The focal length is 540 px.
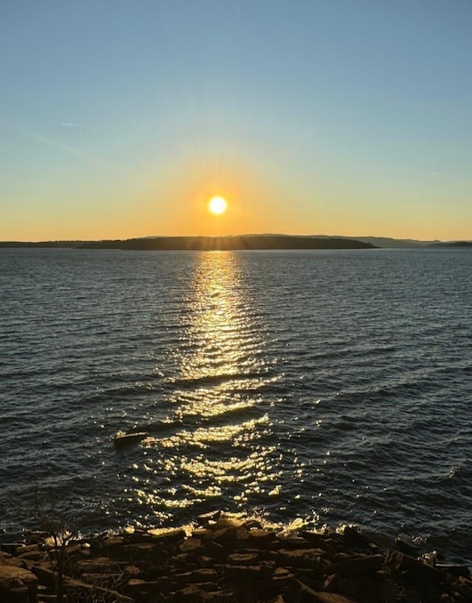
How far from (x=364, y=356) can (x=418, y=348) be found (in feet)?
22.5

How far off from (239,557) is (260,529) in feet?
11.0

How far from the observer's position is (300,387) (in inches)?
1580

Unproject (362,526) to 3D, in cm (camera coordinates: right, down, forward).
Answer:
(536, 956, 2314)

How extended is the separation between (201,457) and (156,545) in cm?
884

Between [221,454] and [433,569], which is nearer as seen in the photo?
[433,569]

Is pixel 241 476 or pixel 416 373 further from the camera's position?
pixel 416 373

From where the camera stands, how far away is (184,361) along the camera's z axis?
1849 inches

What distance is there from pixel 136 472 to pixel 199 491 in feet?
11.7

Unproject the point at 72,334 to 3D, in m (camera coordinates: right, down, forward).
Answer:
(-17.34, 3.57, 56.92)

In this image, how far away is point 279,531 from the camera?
22.4 metres

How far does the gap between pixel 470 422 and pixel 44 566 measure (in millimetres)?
26665

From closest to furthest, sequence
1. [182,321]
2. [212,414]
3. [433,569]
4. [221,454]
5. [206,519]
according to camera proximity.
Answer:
[433,569]
[206,519]
[221,454]
[212,414]
[182,321]

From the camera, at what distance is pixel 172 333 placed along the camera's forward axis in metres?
59.7

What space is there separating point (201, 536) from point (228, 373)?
23.1 meters

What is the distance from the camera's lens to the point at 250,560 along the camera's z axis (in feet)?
59.9

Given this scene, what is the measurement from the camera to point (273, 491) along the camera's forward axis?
2566 centimetres

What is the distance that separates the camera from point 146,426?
32102mm

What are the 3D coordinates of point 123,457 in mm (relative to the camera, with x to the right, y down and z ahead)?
(-5935, 8213, 28294)

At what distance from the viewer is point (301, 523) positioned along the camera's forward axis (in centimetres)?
2313

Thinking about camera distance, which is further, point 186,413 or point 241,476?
point 186,413

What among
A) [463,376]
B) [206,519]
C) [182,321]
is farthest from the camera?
[182,321]

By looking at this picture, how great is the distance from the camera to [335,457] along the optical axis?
95.0 ft
